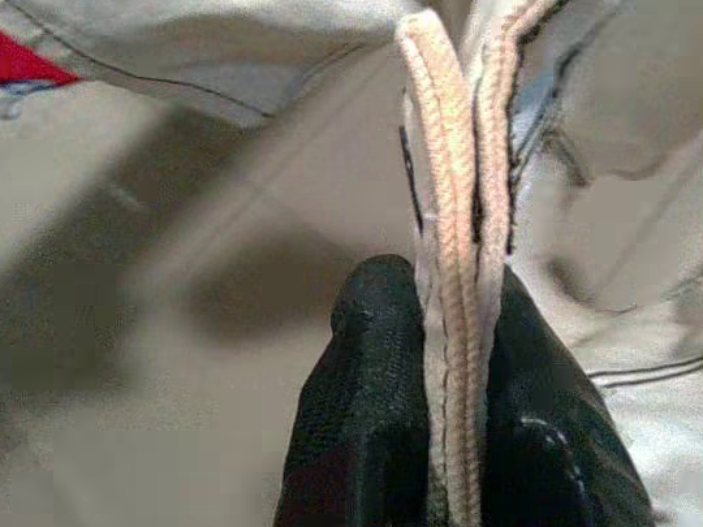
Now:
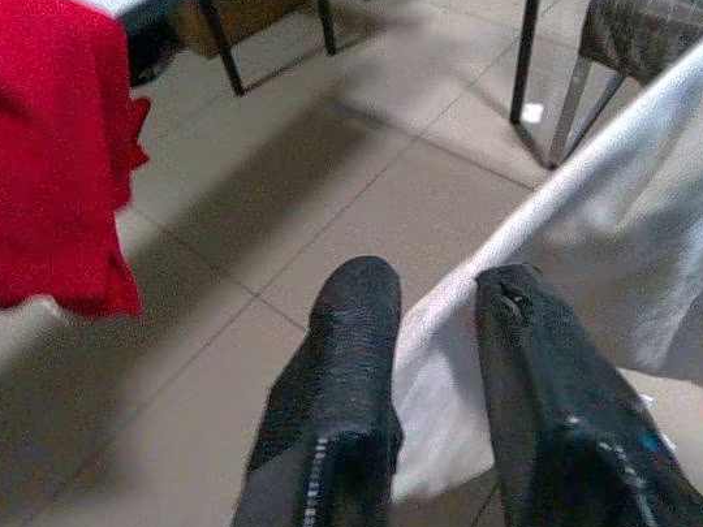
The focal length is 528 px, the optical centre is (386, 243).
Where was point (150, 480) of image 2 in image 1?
[158, 382]
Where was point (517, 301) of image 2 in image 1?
on the gripper
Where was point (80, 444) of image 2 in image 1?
[95, 342]
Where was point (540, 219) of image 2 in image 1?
moved
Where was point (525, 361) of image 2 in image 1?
on the gripper
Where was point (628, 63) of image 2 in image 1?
out of view
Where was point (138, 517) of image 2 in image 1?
[148, 416]
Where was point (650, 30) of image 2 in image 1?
out of view
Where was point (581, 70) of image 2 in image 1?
out of view
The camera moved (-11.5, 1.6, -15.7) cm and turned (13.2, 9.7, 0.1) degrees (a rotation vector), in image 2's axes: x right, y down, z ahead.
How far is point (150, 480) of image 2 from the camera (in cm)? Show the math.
Match in image 1: (158, 382)
Lens distortion: small
Corrected for the turn = (158, 382) rotated by (-13.2, -9.7, -0.1) degrees = (11, 547)
Shift in x = 11 − 150 = -139 px
Pixels from centre = 11 − 386 = -375 px
Depth = (focal length × move right − pixels from centre × move ahead) / shift = (528 × (-11.5) − (-375) × (-15.7)) / (-139) = (-6072 − 5887.5) / (-139) = -11959.5 / (-139) = 86.0 cm
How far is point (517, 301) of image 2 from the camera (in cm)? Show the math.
Match in image 1: it moves with the camera, so can't triangulate
Depth by eye ≈ 7.9 cm
